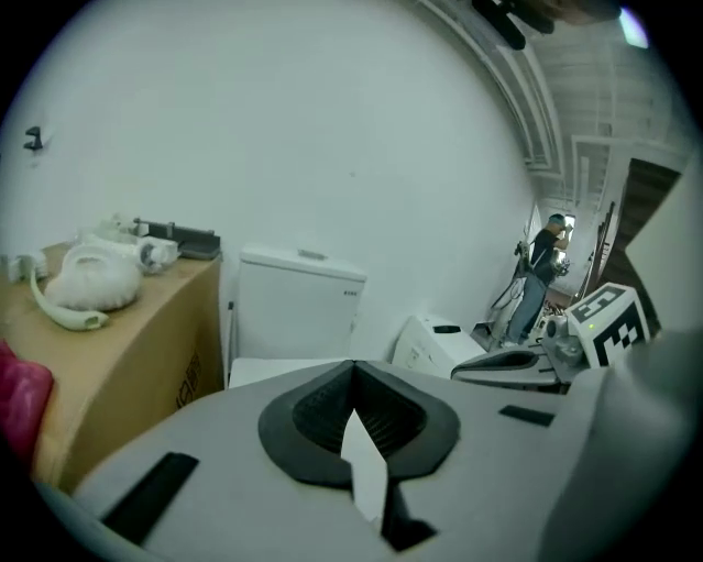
Distance, pixel (245, 267) to the lid at (268, 372), in centimetres? Roughly is fine. Return JSON.
=> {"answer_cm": 27}
Distance, pixel (283, 133) to pixel (438, 268), in centimetres? Roughly is fine. Return JSON.
=> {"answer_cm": 100}
Distance, pixel (359, 263) to pixel (242, 364), in centimetres? Roughly is fine. Return JSON.
=> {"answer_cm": 56}
Distance, pixel (386, 194) to pixel (454, 272), in centimetres? Roughly is fine. Return JSON.
=> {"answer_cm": 71}
Which of the lid at (268, 372) and pixel (386, 194) is the camera farther from? Return JSON.
=> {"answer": "pixel (386, 194)"}
Which lies at the greater depth: pixel (454, 272) or pixel (359, 263)? Return JSON.
=> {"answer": "pixel (454, 272)"}
From the camera, how far is pixel (283, 133), in centimetres? Roughly is fine. Return JSON.
=> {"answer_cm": 43}
